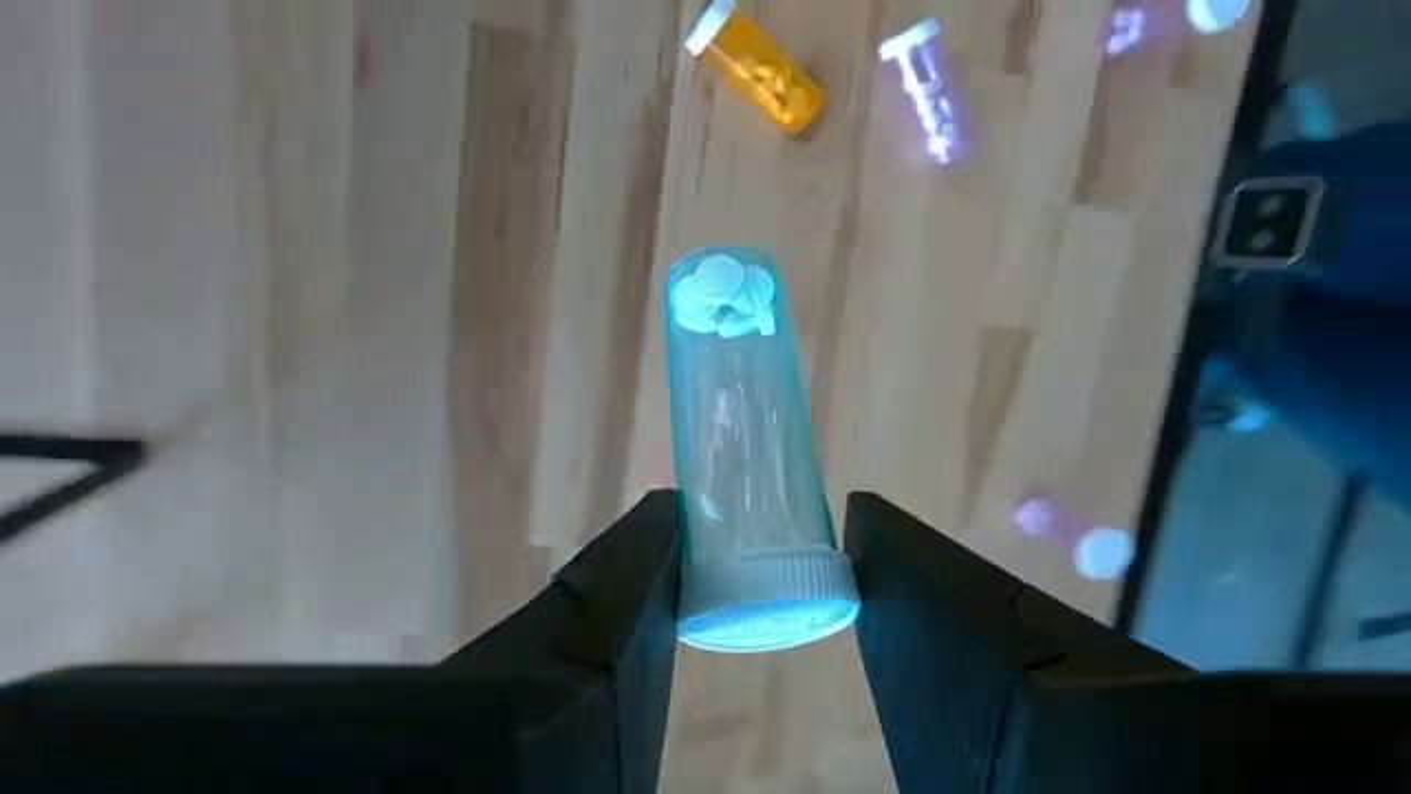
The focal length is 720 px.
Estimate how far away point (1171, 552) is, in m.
0.452
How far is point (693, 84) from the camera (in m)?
0.320
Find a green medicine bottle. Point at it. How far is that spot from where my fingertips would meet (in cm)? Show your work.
Where the fingertips would meet: at (776, 528), depth ≈ 11.0 cm
Green medicine bottle: at (746, 490), depth ≈ 10.0 cm
Ahead = object depth - fingertip depth = 10.0 - 11.0 = -1.0 cm
Right of the fingertips ≈ -0.5 cm
Down from the fingertips ≈ -0.7 cm
Total distance = √(ahead² + right² + down²) = √((-1.0)² + (-0.5)² + (-0.7)²) = 1.3 cm
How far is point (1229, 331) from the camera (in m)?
0.409
